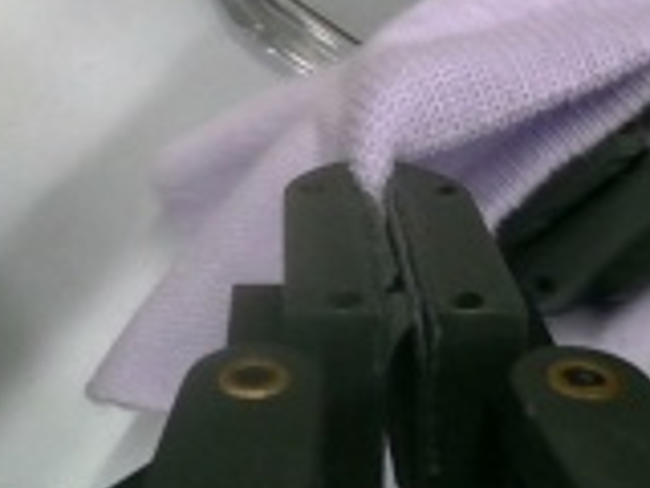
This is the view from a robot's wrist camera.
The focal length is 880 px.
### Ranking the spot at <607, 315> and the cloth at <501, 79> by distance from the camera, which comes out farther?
I'd go with the spot at <607, 315>.

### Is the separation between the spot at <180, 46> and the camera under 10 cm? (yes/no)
no

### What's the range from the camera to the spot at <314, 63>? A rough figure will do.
That's 19 cm.

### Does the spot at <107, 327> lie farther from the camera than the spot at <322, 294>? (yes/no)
yes

